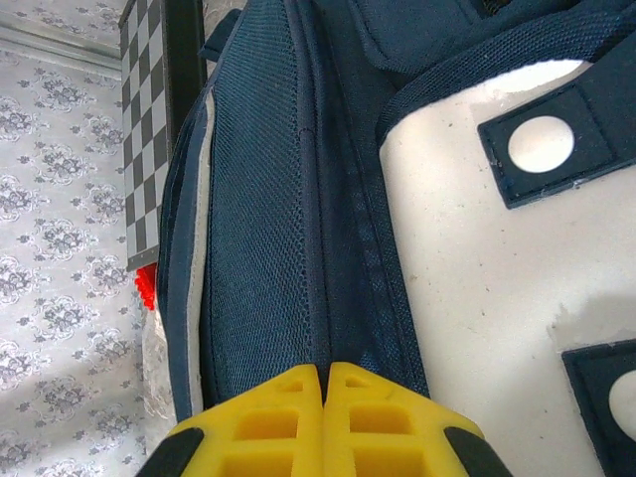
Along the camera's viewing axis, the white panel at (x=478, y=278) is 11 cm out.
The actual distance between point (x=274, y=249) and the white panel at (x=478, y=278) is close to 6 cm.
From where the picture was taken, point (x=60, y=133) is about 59 cm away.
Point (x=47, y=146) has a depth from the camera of 58 cm.
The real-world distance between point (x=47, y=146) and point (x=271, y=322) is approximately 63 cm.
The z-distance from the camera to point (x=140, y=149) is 47 cm.
